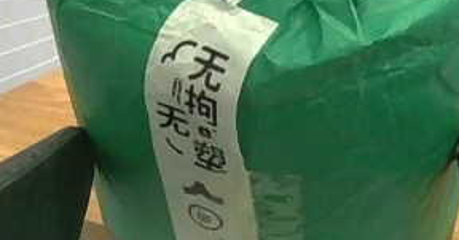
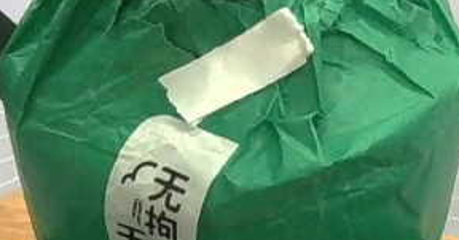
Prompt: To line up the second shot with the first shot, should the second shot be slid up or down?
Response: up

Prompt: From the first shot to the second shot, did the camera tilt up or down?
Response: up

